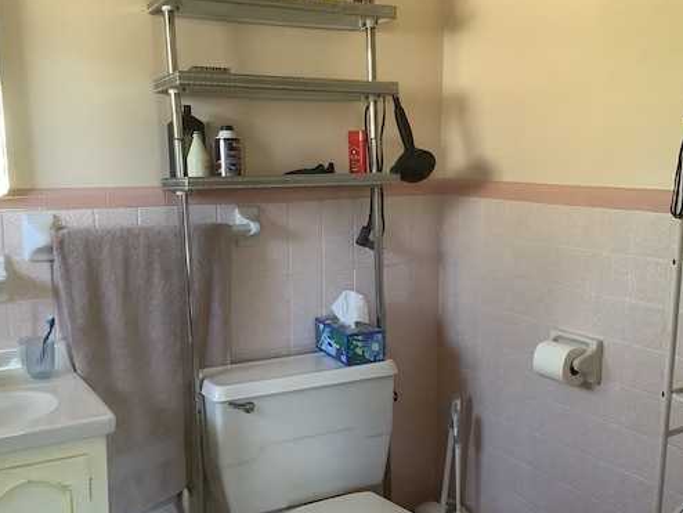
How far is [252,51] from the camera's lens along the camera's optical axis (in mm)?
2158

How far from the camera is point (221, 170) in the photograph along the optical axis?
2.01 m

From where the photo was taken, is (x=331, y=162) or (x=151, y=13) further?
(x=331, y=162)

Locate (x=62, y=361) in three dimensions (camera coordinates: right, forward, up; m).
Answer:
(-0.74, 1.94, -0.28)

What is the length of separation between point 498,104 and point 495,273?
52 cm

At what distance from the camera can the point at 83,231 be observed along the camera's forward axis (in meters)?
1.90

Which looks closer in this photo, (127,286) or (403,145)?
(127,286)

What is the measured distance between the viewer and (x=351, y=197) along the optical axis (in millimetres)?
2339

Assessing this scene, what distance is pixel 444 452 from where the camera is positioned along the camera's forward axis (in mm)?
2600

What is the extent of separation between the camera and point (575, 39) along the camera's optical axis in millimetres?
1994

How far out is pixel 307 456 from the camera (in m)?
2.10

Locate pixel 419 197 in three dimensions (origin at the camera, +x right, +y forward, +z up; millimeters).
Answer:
(261, 2463, 198)

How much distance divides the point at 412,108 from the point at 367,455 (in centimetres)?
112

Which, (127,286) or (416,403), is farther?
(416,403)

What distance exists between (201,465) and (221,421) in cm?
16

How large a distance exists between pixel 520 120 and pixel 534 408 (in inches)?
33.8

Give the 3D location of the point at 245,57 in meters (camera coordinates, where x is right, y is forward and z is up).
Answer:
(-0.28, 2.15, 0.58)

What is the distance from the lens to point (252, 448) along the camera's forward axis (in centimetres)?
202

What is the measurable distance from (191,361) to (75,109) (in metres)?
0.73

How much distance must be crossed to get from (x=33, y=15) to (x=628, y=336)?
67.5 inches

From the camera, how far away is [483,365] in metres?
2.39
